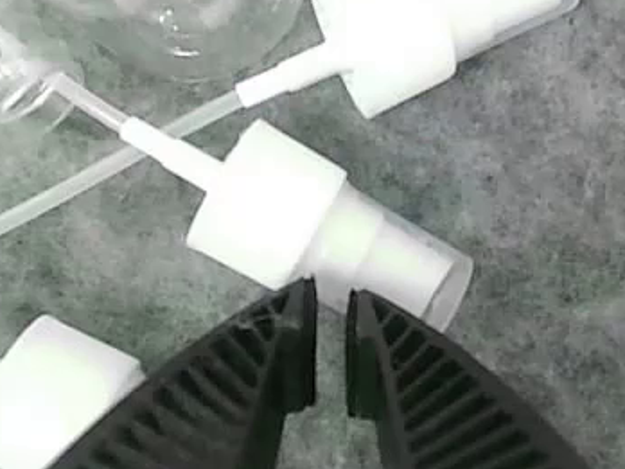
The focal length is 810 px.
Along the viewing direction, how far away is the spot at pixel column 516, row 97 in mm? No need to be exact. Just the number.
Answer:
144
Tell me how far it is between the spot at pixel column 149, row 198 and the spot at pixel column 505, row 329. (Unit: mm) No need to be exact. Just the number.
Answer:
68
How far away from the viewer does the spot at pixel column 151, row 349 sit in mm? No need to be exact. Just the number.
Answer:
147
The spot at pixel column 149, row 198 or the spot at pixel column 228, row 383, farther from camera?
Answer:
spot at pixel column 149, row 198
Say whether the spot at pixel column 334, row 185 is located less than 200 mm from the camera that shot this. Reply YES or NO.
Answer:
YES
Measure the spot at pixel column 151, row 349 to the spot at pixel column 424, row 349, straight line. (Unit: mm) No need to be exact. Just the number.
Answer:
56
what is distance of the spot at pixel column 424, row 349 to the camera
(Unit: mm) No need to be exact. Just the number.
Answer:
111
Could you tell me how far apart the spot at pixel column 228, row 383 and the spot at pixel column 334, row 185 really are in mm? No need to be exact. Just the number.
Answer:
35
